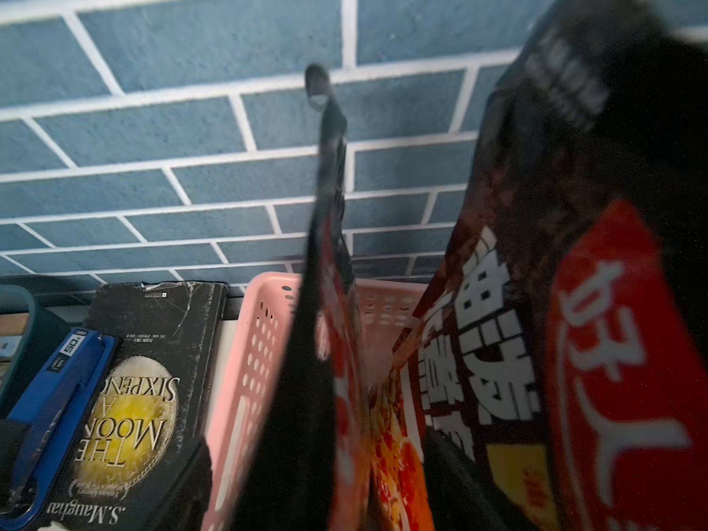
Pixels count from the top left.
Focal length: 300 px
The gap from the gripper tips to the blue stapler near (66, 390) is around 27.7 cm.
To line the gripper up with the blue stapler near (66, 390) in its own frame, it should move 21.7 cm left and 11.4 cm down.
